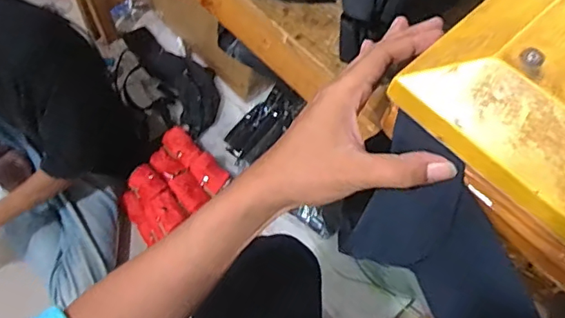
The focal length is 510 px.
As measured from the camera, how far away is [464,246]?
379mm

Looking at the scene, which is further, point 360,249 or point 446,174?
point 360,249

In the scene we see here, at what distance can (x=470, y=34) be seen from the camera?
1.155 feet

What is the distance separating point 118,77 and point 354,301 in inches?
32.83

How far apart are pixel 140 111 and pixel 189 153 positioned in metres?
0.278

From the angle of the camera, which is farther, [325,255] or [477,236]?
[325,255]

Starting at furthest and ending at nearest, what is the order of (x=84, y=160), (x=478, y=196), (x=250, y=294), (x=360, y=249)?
(x=84, y=160)
(x=250, y=294)
(x=360, y=249)
(x=478, y=196)

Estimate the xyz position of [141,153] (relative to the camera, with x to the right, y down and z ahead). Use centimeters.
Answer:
(-38.7, -1.4, 134.5)

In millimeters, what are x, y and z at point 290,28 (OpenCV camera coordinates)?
(7, -146, 564)

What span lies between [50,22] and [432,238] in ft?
2.847

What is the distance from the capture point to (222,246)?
1.323 ft

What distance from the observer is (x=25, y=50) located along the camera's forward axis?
949 mm

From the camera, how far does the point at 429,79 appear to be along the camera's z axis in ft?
1.108

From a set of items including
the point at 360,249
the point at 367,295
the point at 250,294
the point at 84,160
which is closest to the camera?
the point at 360,249

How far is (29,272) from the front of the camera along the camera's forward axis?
3.604 feet

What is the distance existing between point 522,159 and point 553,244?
0.060 metres

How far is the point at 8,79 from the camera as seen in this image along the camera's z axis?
96.2cm

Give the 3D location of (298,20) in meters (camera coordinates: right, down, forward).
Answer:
(0.016, -0.157, 0.573)

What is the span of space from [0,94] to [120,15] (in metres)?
0.596

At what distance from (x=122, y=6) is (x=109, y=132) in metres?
0.416

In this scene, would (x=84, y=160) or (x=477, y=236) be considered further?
(x=84, y=160)

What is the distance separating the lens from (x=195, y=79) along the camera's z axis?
124.5cm

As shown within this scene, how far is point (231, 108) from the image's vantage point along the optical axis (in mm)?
1343
